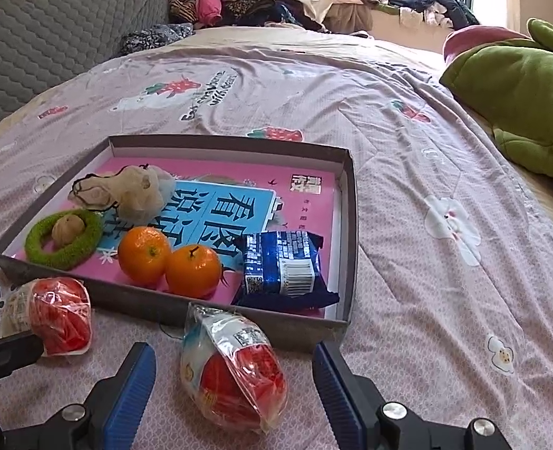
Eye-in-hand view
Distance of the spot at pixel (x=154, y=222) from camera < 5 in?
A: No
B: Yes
A
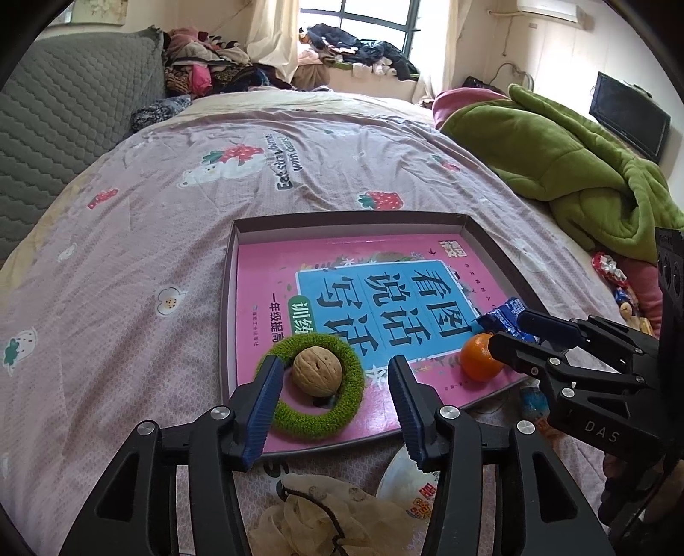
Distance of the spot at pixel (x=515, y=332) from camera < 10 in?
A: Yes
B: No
A
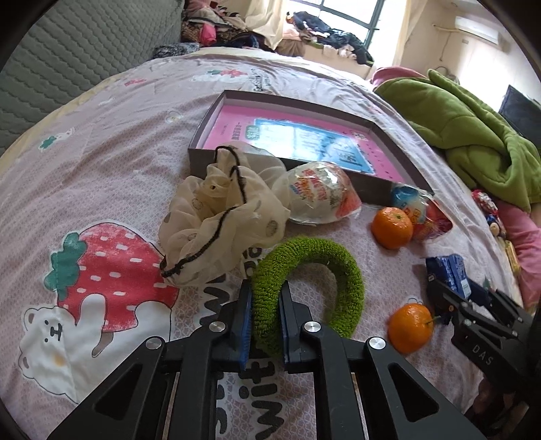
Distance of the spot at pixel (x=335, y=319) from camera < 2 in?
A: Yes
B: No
B
